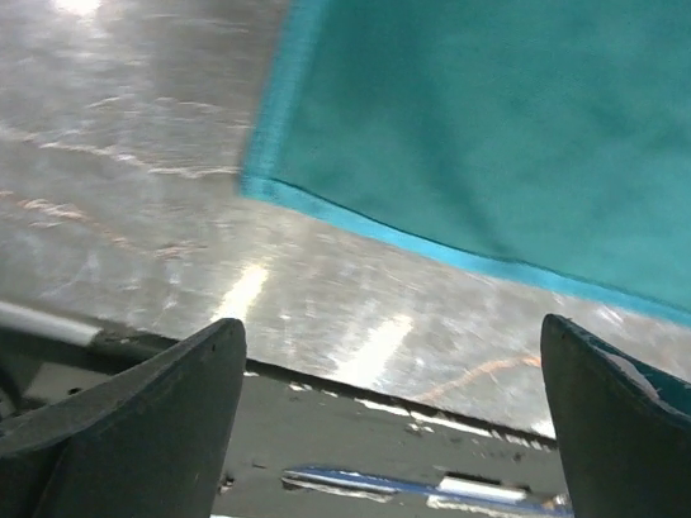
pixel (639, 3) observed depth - 15.4cm.
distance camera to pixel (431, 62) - 16.1cm.
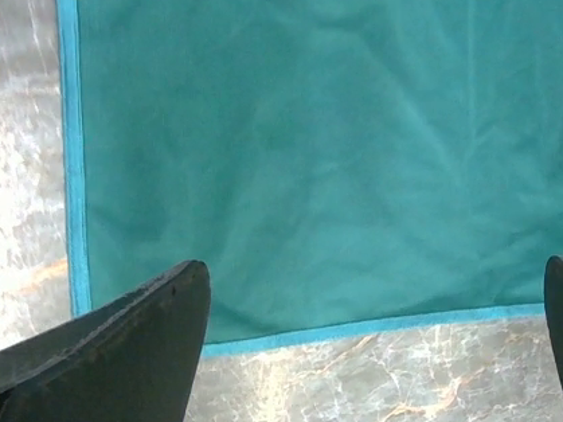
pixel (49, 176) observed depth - 30.6cm.
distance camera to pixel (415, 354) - 38.7cm.
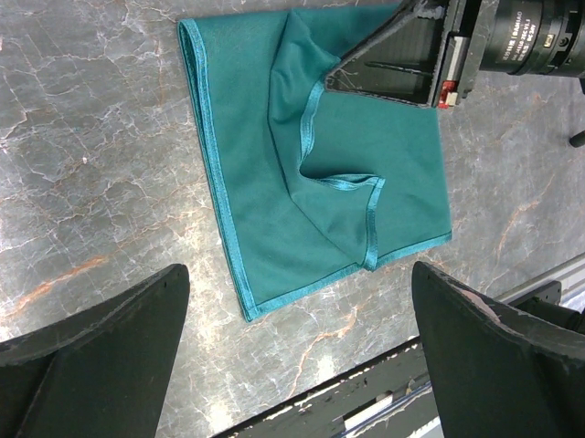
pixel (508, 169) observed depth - 50.9cm.
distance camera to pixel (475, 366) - 9.2cm.
